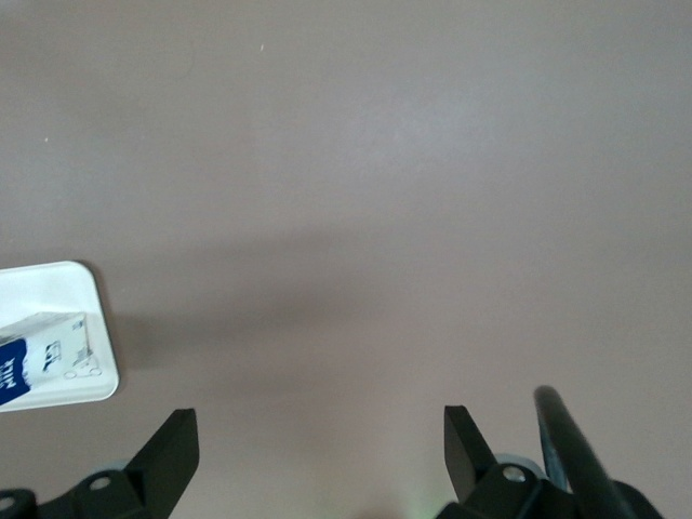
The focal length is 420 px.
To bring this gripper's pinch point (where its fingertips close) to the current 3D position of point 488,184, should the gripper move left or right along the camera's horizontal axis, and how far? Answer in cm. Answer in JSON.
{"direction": "right", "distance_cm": 20.4}

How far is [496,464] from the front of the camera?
0.110m

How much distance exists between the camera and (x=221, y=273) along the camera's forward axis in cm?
61.6

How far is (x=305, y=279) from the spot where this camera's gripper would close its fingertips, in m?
0.455

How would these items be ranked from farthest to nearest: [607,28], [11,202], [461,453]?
1. [11,202]
2. [607,28]
3. [461,453]

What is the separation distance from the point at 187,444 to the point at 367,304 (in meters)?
0.488

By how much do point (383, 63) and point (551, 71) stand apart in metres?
0.223

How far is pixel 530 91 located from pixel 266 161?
1.206 ft

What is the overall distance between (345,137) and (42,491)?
0.771 m

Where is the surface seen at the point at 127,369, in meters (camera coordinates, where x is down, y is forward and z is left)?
(0.170, 0.652, 0.348)

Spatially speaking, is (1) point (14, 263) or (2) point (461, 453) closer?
(2) point (461, 453)

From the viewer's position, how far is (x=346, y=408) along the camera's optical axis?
657 millimetres

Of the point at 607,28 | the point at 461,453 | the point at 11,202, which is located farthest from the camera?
the point at 11,202

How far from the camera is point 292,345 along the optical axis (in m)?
0.637

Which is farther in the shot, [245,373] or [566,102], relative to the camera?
[245,373]

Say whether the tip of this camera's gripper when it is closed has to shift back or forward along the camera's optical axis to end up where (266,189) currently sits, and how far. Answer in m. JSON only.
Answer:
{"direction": "forward", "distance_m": 0.426}

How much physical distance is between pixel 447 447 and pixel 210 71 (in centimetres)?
56.8

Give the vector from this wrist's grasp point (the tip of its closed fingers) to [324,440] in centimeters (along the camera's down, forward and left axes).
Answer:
(22.9, 50.7, 2.8)

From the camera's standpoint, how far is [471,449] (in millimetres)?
117

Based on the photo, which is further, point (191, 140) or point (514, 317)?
point (514, 317)

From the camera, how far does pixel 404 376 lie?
64.4cm

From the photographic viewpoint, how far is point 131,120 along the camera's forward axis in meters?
0.574

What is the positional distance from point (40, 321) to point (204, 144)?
35.9cm

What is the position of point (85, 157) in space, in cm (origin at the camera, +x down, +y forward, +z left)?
(-14.7, 58.6, 37.1)

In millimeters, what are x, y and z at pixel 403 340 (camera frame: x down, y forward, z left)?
(119, 631, -83)

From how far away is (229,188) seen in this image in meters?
0.590

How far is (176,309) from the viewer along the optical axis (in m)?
0.630
